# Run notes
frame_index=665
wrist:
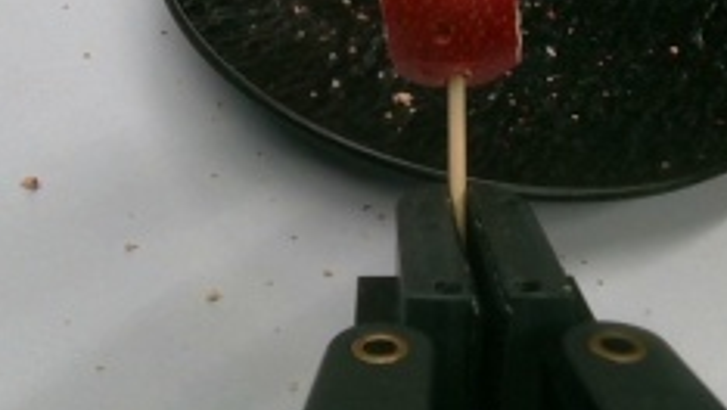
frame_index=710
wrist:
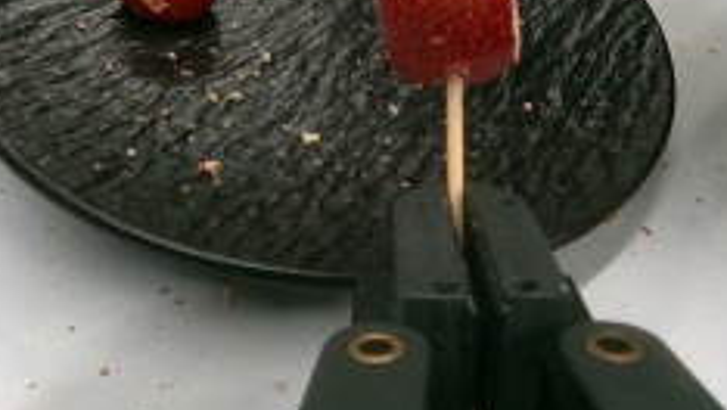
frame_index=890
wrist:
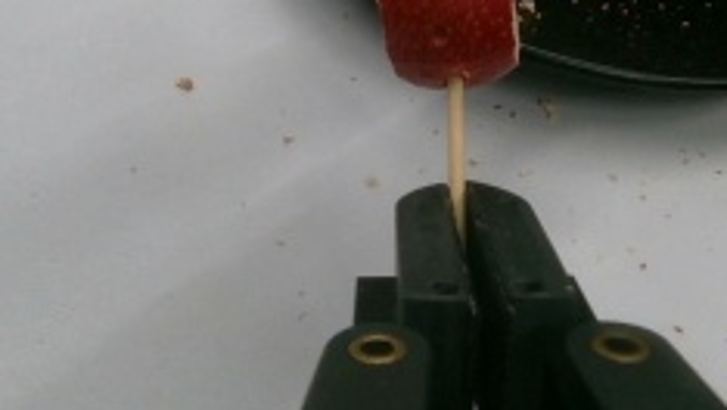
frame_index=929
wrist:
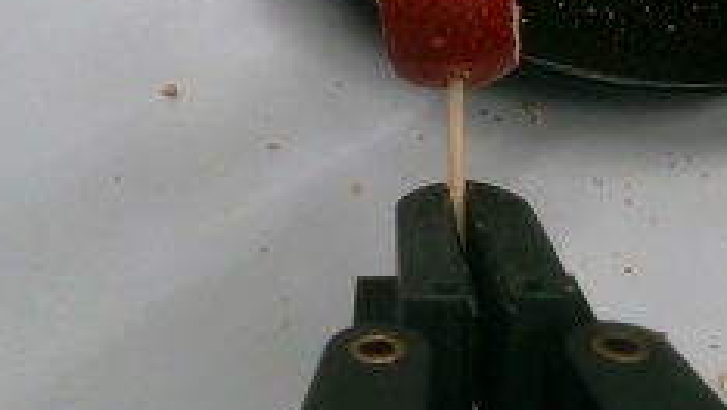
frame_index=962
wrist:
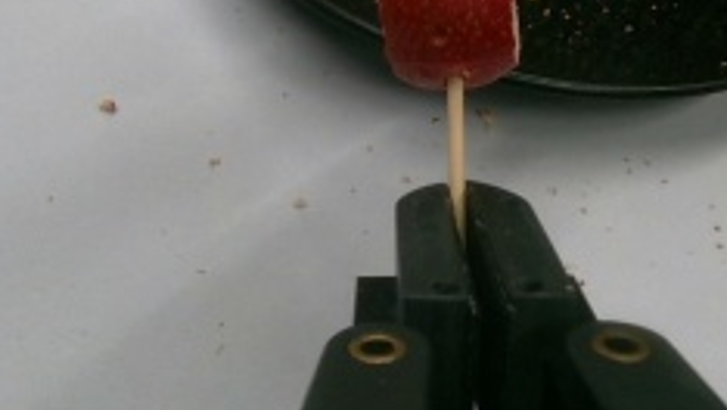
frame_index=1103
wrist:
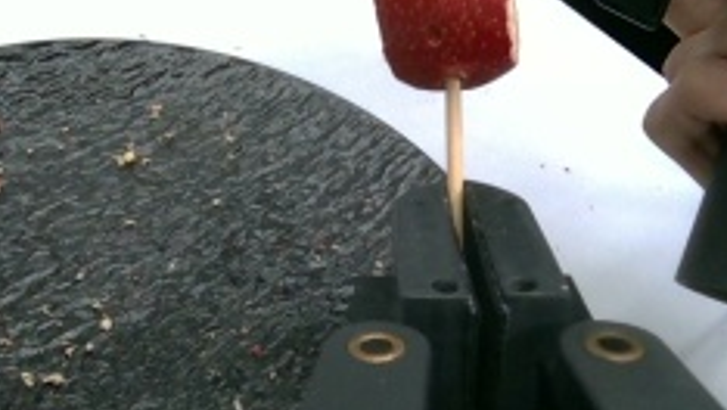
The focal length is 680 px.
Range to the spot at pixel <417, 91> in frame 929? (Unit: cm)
18.6 cm.
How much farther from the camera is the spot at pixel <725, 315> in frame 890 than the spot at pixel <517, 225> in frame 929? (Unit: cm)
6.5 cm.
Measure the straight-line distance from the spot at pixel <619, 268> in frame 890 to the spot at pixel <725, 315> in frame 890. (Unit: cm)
2.6 cm.
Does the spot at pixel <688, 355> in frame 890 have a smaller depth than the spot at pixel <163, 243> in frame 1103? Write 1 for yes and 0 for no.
1
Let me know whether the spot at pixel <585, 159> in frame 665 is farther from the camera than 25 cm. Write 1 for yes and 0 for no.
0
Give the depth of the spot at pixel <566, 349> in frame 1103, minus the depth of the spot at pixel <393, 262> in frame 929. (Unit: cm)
-8.6 cm.
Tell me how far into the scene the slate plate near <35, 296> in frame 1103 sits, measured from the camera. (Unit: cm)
17.8 cm.
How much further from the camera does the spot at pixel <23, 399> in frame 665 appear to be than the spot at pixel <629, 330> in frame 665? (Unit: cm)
6.8 cm.
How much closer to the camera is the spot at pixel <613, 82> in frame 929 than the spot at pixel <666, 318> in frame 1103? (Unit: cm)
11.1 cm.
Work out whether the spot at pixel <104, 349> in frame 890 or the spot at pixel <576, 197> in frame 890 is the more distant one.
The spot at pixel <576, 197> in frame 890.
